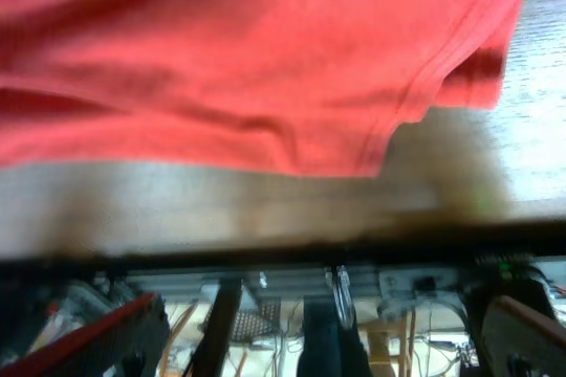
In the wrist camera image, what side-to-side and up-down translation aligns the tool tip with the ribbed red cloth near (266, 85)? Use a full sentence. Aligning the claw with the ribbed red cloth in the gripper's own frame takes 3.7 centimetres to the left and 4.2 centimetres up.
